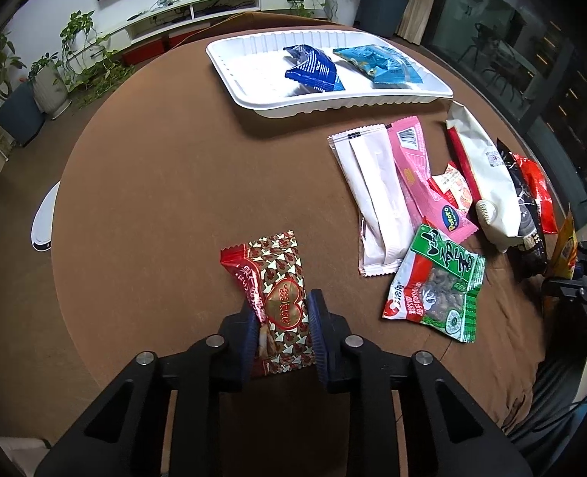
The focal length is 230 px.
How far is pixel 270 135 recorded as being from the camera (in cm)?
20.3

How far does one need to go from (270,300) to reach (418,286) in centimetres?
10.3

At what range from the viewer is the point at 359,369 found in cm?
6.4

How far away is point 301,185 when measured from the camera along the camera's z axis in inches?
7.18

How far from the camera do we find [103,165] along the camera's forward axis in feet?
0.600

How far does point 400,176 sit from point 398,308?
95mm

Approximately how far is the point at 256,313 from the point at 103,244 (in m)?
0.156

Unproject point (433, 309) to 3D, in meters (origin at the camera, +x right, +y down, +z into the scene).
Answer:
(0.098, 0.049, 0.136)

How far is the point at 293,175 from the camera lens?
18.6cm

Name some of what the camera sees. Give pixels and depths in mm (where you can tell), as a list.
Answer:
- dark blue pack (314,69): 190 mm
- brown round table (159,184): 176 mm
- white tray (253,97)
- red-and-gold heart-patterned snack pack (270,283): 111 mm
- light blue pack (382,65): 211 mm

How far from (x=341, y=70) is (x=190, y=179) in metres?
0.233

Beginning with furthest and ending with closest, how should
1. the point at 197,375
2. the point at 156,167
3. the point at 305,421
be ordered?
the point at 156,167 → the point at 305,421 → the point at 197,375

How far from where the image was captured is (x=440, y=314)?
13.5 cm

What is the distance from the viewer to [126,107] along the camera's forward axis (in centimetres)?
22.2

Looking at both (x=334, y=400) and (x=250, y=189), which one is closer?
(x=334, y=400)

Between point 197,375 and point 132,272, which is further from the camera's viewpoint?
point 132,272

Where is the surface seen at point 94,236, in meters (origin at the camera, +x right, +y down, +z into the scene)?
(-0.177, -0.001, 0.153)

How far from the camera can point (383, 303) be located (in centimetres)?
15.0
